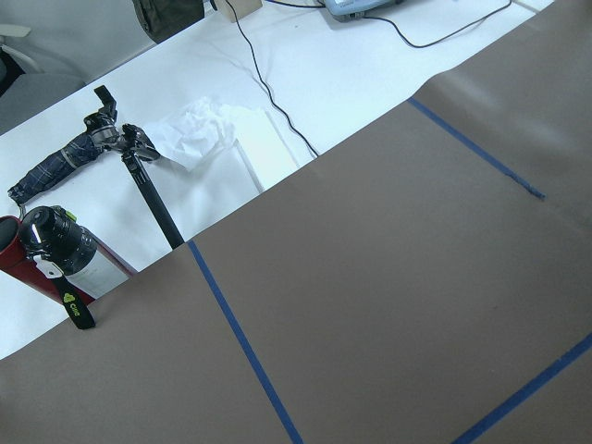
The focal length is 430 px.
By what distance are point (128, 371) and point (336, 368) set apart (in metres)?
0.259

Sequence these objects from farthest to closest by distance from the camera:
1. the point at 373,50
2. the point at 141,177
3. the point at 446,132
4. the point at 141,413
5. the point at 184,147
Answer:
the point at 373,50
the point at 184,147
the point at 141,177
the point at 446,132
the point at 141,413

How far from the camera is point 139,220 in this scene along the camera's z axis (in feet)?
2.587

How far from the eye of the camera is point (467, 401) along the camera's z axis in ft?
1.421

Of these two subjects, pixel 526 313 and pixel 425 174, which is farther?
pixel 425 174

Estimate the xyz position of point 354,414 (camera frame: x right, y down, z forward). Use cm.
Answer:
(6.1, 19.9, 45.0)

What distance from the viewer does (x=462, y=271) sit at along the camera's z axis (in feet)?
1.659

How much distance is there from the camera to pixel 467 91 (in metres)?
0.651

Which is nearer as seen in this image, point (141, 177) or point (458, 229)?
point (458, 229)

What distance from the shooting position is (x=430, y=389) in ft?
1.465

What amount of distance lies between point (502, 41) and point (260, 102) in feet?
1.501

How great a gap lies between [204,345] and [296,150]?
0.415 m

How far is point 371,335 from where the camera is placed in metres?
0.490

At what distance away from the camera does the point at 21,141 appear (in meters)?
1.001

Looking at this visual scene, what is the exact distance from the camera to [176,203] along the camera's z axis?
0.790 m

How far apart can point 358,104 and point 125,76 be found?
59.8 cm

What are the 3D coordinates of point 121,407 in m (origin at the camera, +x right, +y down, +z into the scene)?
(-0.207, 0.217, 0.509)

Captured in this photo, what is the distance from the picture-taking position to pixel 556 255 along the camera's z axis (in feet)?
1.610

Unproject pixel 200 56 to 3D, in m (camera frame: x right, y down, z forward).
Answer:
(-0.230, -0.401, 1.029)

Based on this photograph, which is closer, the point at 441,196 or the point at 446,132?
the point at 441,196

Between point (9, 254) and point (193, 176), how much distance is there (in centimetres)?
35.4

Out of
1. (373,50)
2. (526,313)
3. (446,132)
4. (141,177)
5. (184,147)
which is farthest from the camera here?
(373,50)

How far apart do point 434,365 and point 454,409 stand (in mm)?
46
